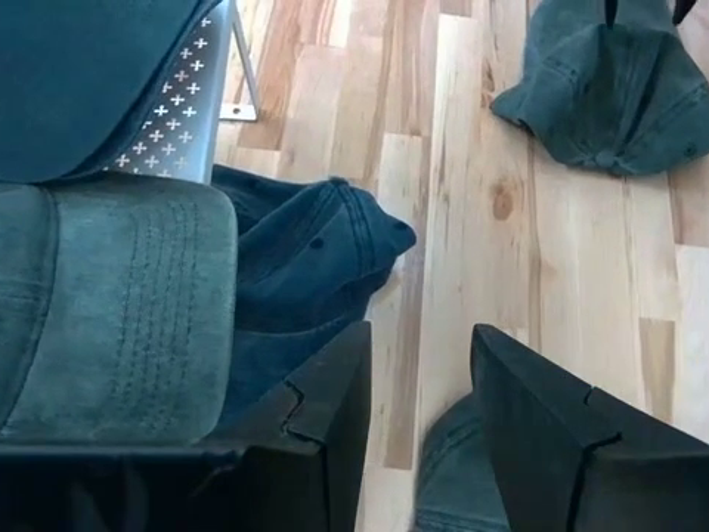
Would an on-camera flash light the hat at (615, 101) more strongly than the cap at (33, 74)? no
Reading the image from its right edge, does the cap at (33, 74) come later than the hat at (615, 101)? yes
Looking through the wrist camera, on which side of the gripper would you not find the hat at (615, 101): right or left? left
If they were matching objects, which would take up more pixels in this wrist-camera shot, the cap at (33, 74) or the hat at (615, 101)? the cap
Would the cap at (33, 74) survive a crop that discards the right half of the image? yes
